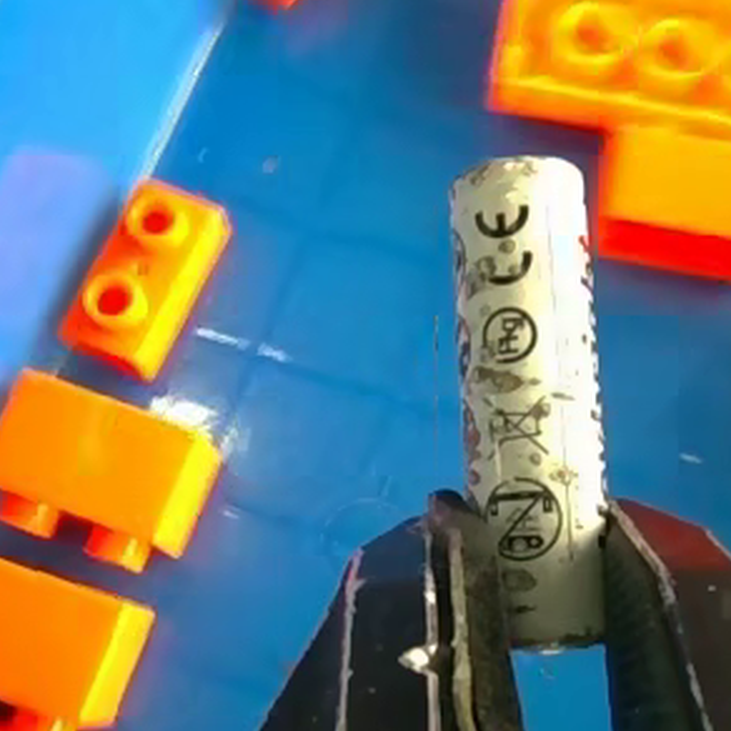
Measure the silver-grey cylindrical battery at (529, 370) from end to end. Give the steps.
Physical size ≈ 4.7 cm
Opposite edges: (517, 158), (545, 645)
Apparent size = √((545 - 517)² + (645 - 158)²) = 488 px
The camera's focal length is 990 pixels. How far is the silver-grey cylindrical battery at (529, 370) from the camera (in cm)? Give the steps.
Depth = focal length · physical size / apparent size = 990 · 4.7 / 488 = 9.5 cm
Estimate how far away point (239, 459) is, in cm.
16.3
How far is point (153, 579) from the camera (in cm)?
15.8
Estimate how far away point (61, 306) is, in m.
0.161
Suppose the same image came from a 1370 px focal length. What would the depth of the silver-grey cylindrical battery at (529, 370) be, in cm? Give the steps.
Depth = focal length · physical size / apparent size = 1370 · 4.7 / 488 = 13.2 cm
